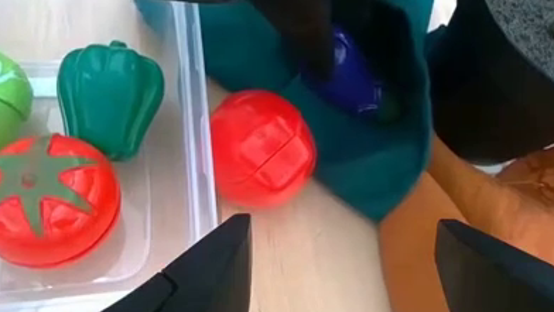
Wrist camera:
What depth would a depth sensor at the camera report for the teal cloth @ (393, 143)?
23.0 centimetres.
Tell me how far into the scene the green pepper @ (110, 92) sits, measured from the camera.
21.1 centimetres.
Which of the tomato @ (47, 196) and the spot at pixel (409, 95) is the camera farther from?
The spot at pixel (409, 95).
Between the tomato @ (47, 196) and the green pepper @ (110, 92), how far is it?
5.7 centimetres.
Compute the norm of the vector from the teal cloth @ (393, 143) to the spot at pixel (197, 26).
11.0 centimetres.
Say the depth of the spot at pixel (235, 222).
10.1 centimetres.
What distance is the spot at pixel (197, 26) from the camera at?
20.3 centimetres.
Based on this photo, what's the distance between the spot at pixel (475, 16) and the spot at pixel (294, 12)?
8.9 centimetres.
